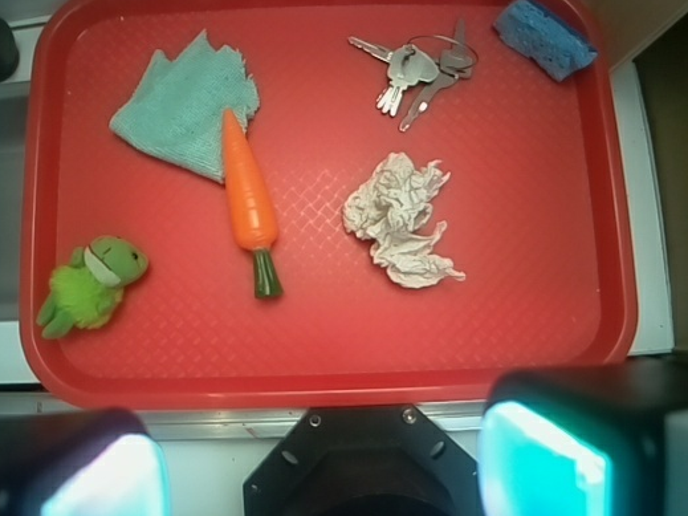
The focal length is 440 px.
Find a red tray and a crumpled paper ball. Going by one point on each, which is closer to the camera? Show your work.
Red tray: pixel (321, 369), depth ≈ 28.5 cm
Crumpled paper ball: pixel (402, 218), depth ≈ 25.8 cm
Compare the depths: 25.8 < 28.5
Answer: crumpled paper ball
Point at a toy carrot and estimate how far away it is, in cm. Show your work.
Pixel: (248, 198)
Opposite edges: (237, 115), (265, 299)
Size in the image = √((265 − 237)² + (299 − 115)²) = 186 px
Real size ≈ 12.0 cm
Depth = focal length × real size ÷ size in the image = 440 × 12.0 ÷ 186 = 28.4 cm
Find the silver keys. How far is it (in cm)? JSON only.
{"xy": [414, 68], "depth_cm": 30.0}
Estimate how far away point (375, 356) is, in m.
0.286
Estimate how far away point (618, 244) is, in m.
0.282
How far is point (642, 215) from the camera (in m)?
0.301
